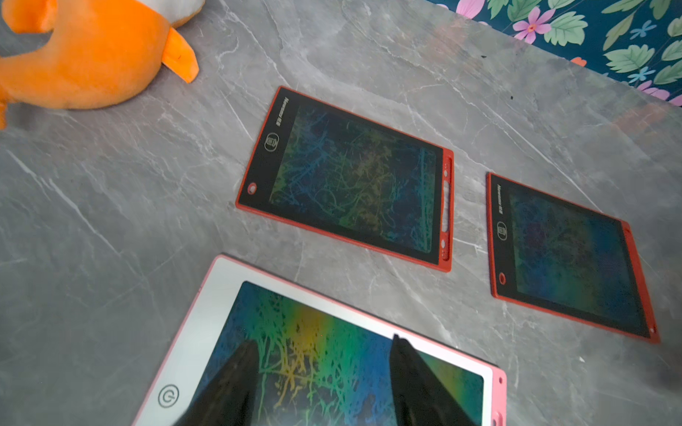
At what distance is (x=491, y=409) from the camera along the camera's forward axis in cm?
22.1

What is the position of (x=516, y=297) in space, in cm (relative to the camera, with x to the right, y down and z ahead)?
(18.5, 8.4, 26.6)

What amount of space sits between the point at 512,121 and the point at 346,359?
379 mm

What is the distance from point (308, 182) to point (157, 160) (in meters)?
0.137

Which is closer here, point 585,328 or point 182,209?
point 182,209

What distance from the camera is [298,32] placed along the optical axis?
313mm

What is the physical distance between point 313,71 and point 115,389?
32.8 centimetres

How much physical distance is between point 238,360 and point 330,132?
0.233m

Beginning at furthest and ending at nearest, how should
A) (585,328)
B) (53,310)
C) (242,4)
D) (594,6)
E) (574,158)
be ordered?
(594,6) > (574,158) > (242,4) > (585,328) > (53,310)

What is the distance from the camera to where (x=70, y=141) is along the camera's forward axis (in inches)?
7.99

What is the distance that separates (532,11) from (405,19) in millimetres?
241

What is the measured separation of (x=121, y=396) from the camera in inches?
6.36

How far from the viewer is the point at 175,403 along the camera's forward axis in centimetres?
16.7

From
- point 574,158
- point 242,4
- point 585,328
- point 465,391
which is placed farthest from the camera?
point 574,158

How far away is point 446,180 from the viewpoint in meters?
0.297

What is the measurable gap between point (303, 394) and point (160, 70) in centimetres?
31.7

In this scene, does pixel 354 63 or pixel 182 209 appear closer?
pixel 182 209

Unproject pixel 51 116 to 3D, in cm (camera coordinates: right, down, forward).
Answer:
(-25.4, -8.0, 20.5)

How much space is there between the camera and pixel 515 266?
0.918 feet

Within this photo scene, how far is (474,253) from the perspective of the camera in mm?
274

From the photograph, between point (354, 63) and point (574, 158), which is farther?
point (574, 158)

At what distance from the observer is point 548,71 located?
17.05 inches

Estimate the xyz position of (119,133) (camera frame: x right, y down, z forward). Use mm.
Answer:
(-201, -68, 216)
